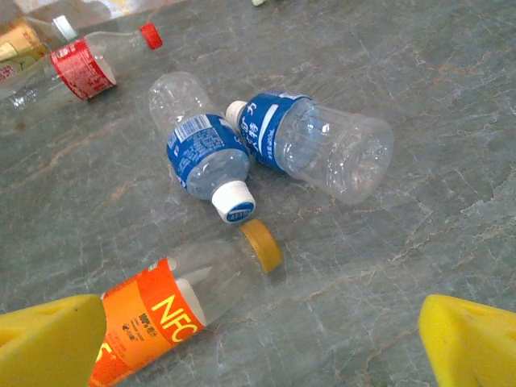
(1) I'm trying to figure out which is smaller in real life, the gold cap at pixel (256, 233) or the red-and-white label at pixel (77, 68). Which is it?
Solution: the gold cap
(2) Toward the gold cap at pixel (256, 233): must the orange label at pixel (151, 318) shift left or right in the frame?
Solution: right
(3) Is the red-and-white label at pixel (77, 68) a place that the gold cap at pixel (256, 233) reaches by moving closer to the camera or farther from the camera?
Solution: farther
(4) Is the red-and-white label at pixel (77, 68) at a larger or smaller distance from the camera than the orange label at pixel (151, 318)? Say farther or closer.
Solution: farther
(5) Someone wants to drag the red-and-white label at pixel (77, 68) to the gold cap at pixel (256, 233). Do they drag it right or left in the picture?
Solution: right
